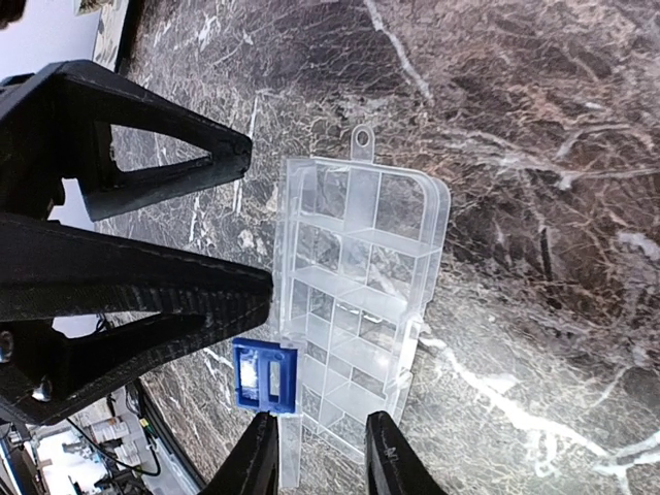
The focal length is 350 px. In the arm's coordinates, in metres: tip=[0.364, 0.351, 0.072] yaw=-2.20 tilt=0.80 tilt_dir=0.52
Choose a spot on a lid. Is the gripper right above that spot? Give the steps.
Lid: pixel (361, 229)
Where the gripper would land: (419, 360)
Offset right in the image: about -0.030 m
Offset up in the image: about 0.052 m
Image right, in the arm's axes = (cos(yaw), sin(yaw)) = (cos(-2.20), sin(-2.20)) = (-0.589, -0.808)
Image up, in the arm's axes = (-sin(yaw), cos(yaw)) = (0.808, -0.589)
Move = offset right * image right + offset up * image up = -0.030 * (-0.589, -0.808) + 0.052 * (0.808, -0.589) = (0.060, -0.006) m
Goal = tip + move = (0.364, 0.351) + (0.060, -0.006) = (0.424, 0.345) m
Distance to move = sqrt(0.060^2 + (-0.006)^2) = 0.060 m
Lined up (within 0.02 m)? 0.060 >= 0.02, so no
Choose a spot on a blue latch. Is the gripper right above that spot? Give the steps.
Blue latch: pixel (264, 366)
Where the gripper would land: (419, 360)
Offset right in the image: about -0.019 m
Offset up in the image: about 0.016 m
Image right, in the arm's axes = (cos(yaw), sin(yaw)) = (cos(-2.20), sin(-2.20)) = (-0.589, -0.808)
Image up, in the arm's axes = (-sin(yaw), cos(yaw)) = (0.808, -0.589)
Move = offset right * image right + offset up * image up = -0.019 * (-0.589, -0.808) + 0.016 * (0.808, -0.589) = (0.024, 0.006) m
Goal = tip + move = (0.364, 0.351) + (0.024, 0.006) = (0.388, 0.357) m
Distance to move = sqrt(0.024^2 + 0.006^2) = 0.025 m
Lined up (within 0.02 m)? 0.025 >= 0.02, so no
